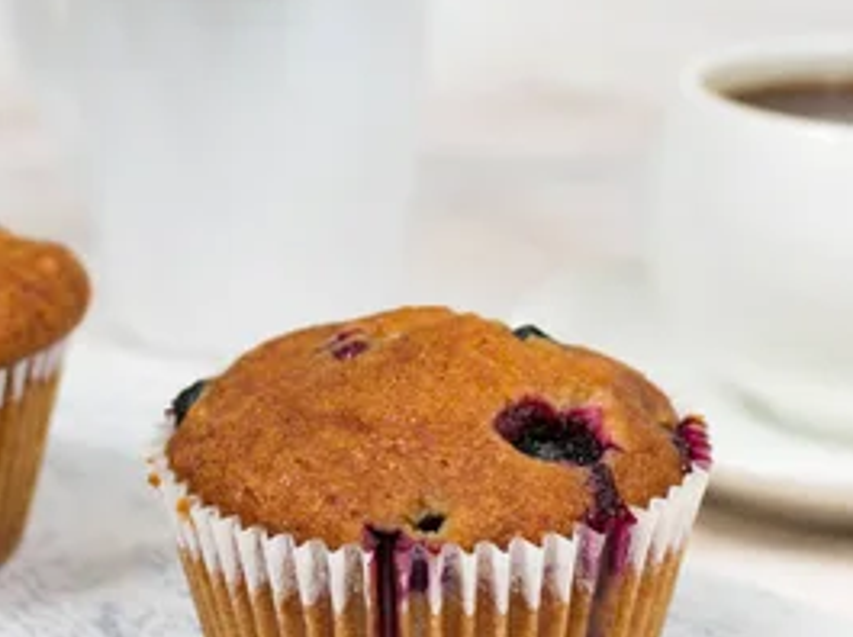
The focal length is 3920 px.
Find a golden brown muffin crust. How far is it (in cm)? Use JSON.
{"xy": [426, 435], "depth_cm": 56.5}
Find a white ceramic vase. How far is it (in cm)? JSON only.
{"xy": [230, 65], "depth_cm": 75.1}
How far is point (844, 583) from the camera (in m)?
0.66
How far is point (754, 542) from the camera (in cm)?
67.2
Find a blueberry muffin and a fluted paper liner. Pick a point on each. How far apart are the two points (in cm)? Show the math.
Blueberry muffin: at (429, 535), depth ~ 55.7 cm
Fluted paper liner: at (436, 632), depth ~ 55.9 cm
Difference across the image ~ 1.4 cm
Depth difference = 55.9 - 55.7 = 0.2 cm
Distance = sqrt(difference across the image**2 + depth difference**2) = sqrt(1.4**2 + 0.2**2) = 1.4 cm
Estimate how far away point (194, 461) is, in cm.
57.8
